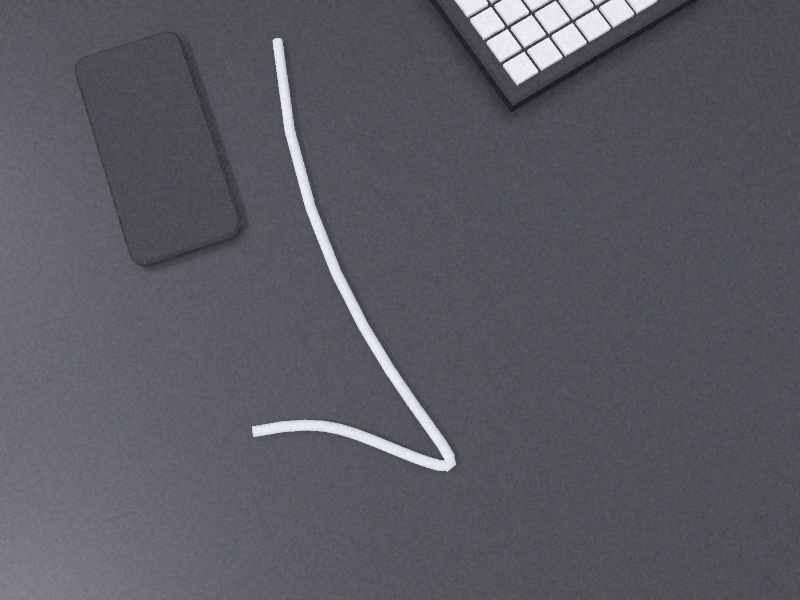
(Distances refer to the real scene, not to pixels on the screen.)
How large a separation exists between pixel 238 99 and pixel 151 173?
0.075 meters

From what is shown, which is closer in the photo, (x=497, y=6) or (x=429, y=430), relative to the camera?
(x=429, y=430)

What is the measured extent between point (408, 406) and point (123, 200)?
0.718 feet

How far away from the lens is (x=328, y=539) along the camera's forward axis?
57.2cm

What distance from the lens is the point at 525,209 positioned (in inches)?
24.51

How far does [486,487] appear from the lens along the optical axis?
58.0 cm

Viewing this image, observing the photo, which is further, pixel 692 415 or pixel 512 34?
pixel 512 34

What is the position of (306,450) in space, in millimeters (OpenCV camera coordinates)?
(-56, 90, 585)

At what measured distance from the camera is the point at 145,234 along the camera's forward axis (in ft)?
1.993

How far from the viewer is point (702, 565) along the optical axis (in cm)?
57.1

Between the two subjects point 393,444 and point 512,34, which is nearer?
point 393,444

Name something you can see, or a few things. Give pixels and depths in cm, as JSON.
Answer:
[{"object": "phone", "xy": [157, 149], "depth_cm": 62.1}]

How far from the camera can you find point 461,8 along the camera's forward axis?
0.640 metres

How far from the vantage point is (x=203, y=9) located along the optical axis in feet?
2.147

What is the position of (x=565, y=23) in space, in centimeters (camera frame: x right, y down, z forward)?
(10.7, -17.9, 63.8)

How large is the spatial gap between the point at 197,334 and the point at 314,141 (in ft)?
0.474

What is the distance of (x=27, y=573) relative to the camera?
566mm

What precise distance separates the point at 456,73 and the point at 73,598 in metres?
0.399
